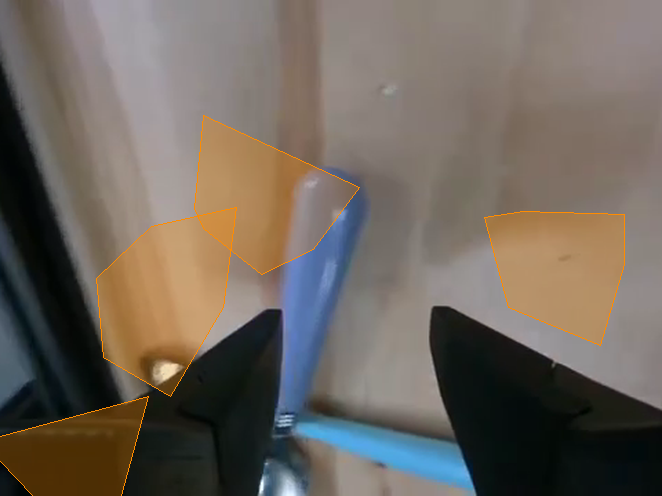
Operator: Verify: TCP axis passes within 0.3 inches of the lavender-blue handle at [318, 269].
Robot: nope
